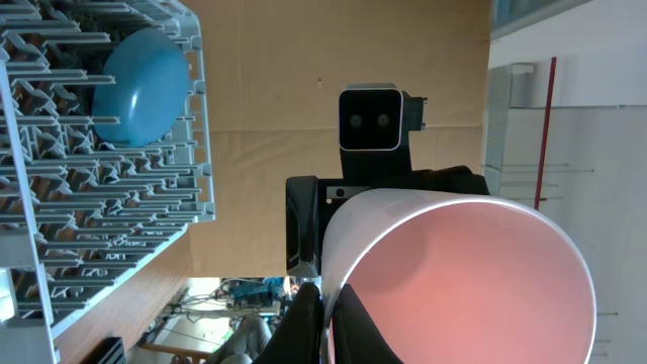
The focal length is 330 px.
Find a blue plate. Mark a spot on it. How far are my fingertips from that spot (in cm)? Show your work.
Where the fingertips would meet: at (322, 298), depth ~ 9.5 cm
Blue plate: at (147, 65), depth ~ 47.1 cm
Ahead = object depth - fingertip depth = 47.1 - 9.5 = 37.6 cm
Right of the fingertips ~ -25.8 cm
Down from the fingertips ~ -20.3 cm
Straight-line distance = sqrt(ahead**2 + right**2 + down**2) = sqrt(37.6**2 + (-25.8)**2 + (-20.3)**2) = 49.9 cm
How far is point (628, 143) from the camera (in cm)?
247.8
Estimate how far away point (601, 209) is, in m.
2.778
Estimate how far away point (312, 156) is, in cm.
83.9
